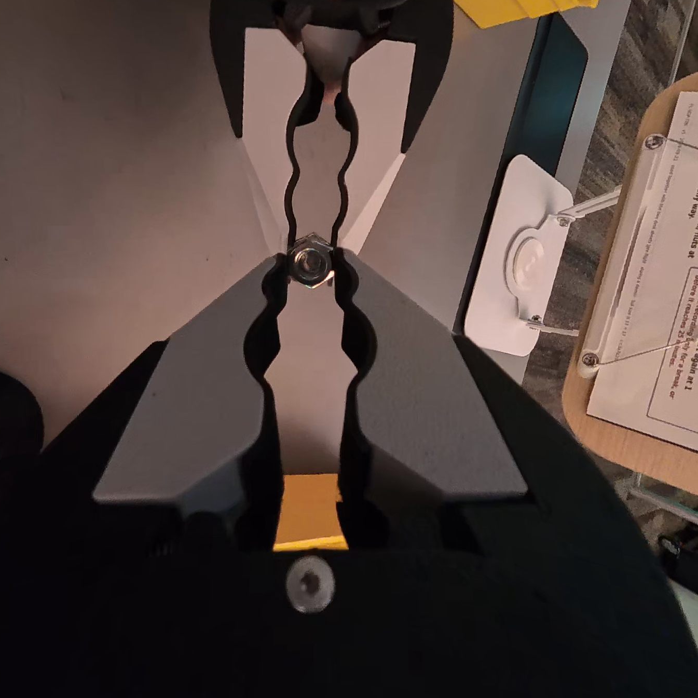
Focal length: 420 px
Give me the depth of the spot at <490, 105>. Report lengths in mm. -> approximately 419mm
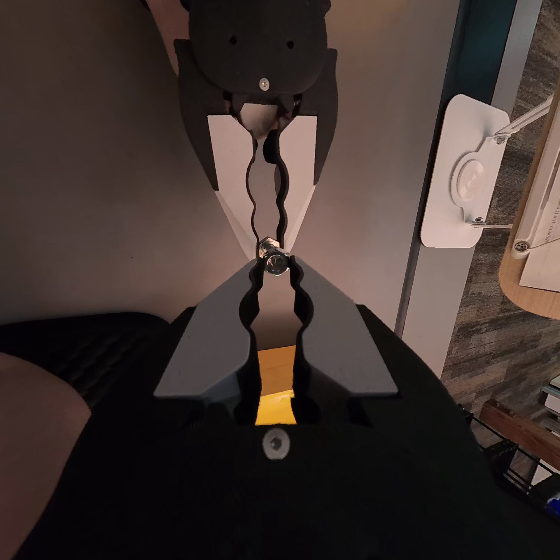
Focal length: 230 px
Give me the depth of the spot at <267, 350>. Report lengths in mm. -> approximately 328mm
